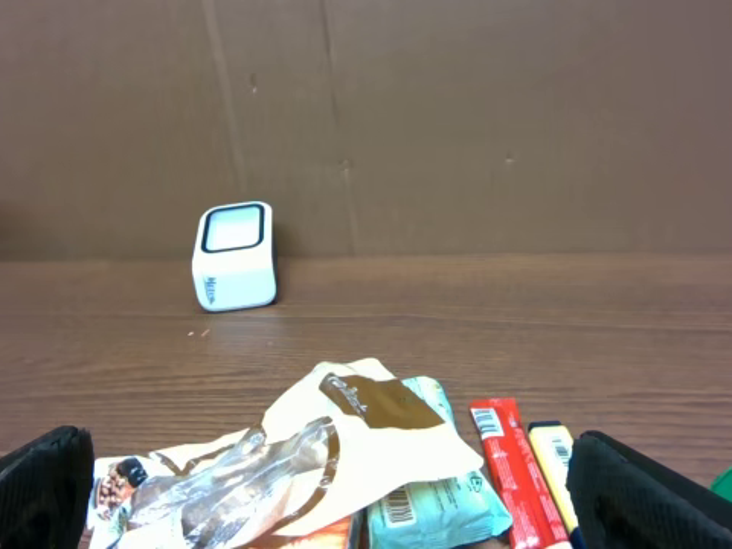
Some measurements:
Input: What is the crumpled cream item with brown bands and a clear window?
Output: a plastic package
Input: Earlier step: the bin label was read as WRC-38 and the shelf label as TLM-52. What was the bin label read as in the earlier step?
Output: WRC-38
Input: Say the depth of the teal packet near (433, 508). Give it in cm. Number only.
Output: 27.0
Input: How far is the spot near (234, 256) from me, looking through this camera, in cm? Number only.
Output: 53.8
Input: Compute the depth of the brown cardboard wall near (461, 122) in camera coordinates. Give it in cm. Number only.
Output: 56.3
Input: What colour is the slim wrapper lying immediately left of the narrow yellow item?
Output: red
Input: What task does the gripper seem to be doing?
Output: It seems to be picking up or sorting packaged items on a table.
